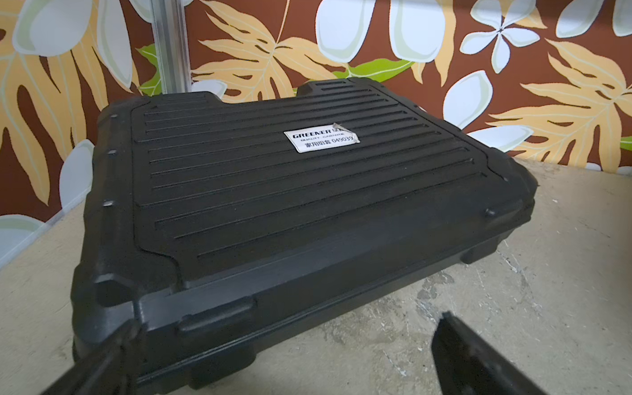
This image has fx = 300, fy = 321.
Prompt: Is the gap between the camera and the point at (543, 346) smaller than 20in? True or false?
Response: True

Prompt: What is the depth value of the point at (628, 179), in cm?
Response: About 46.0cm

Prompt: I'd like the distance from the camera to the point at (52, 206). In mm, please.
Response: About 324mm

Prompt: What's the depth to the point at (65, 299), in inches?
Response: About 8.7in

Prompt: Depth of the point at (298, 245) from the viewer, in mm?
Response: About 189mm

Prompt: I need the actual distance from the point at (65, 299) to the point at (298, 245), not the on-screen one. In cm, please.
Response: About 18.5cm

